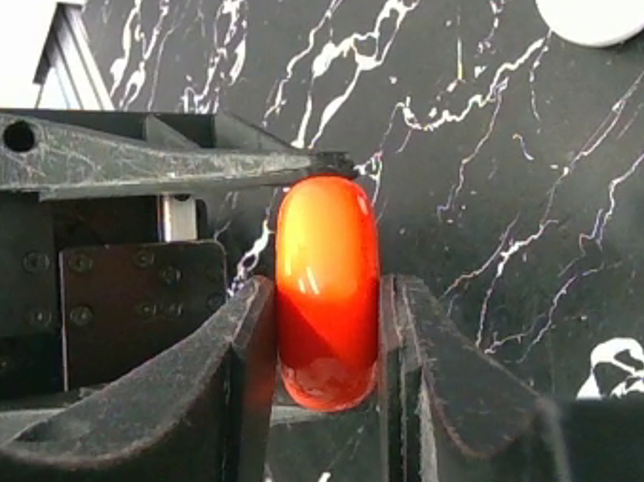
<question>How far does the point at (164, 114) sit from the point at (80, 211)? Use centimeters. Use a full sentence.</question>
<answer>The Euclidean distance from the point at (80, 211) to the point at (164, 114) measures 3.8 cm.</answer>
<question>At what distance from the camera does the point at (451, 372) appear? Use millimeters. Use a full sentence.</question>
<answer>The range from the camera to the point at (451, 372) is 92 mm.</answer>
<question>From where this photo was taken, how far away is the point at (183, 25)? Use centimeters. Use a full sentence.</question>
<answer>In camera coordinates, the point at (183, 25) has a depth of 52.0 cm.</answer>
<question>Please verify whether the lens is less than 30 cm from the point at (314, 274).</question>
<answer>yes</answer>
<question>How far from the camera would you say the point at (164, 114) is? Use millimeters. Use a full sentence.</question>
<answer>From the viewpoint of this photo, the point at (164, 114) is 218 mm away.</answer>
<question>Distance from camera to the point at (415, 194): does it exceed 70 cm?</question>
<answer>no</answer>
